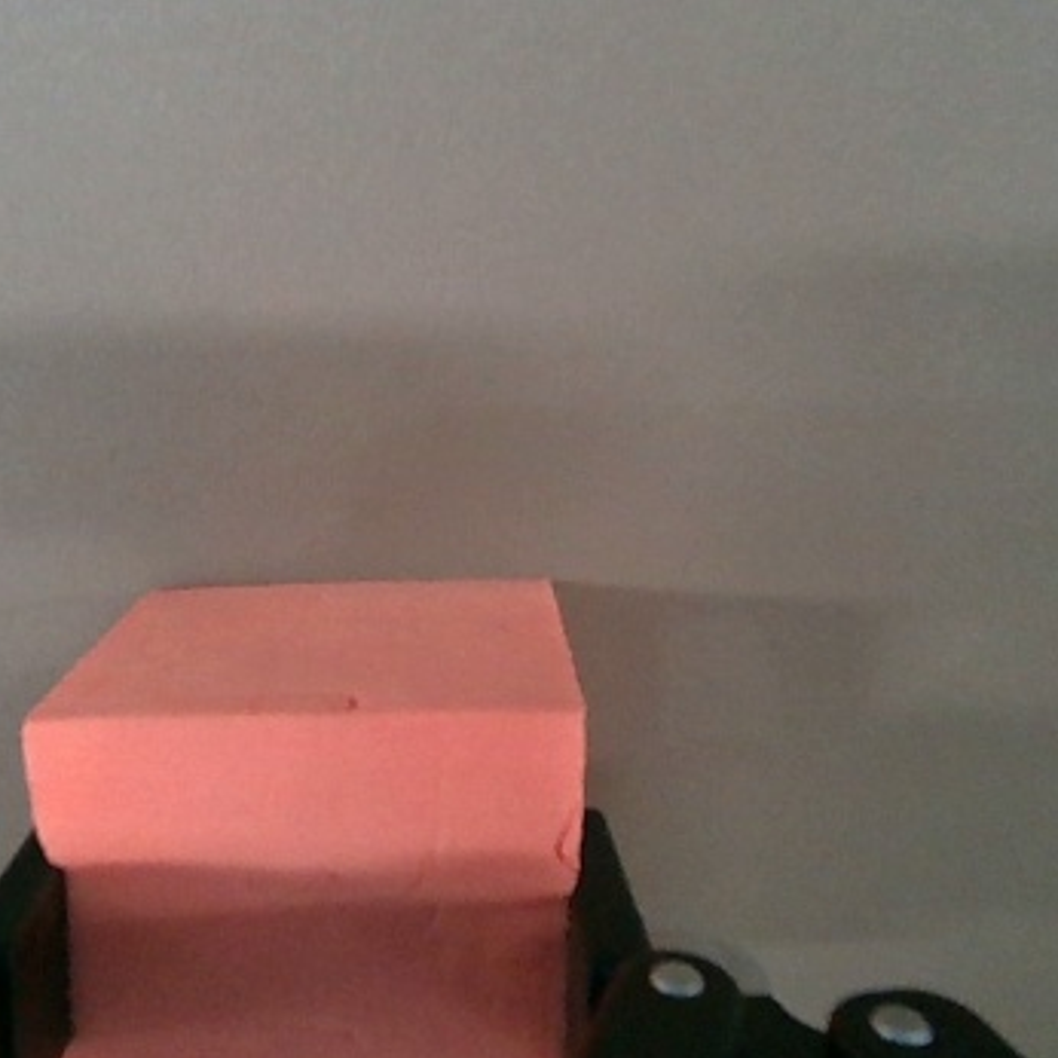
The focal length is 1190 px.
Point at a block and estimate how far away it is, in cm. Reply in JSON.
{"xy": [307, 790], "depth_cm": 13.2}
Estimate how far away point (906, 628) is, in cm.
17.8
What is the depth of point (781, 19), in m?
0.153
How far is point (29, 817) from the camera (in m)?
0.203
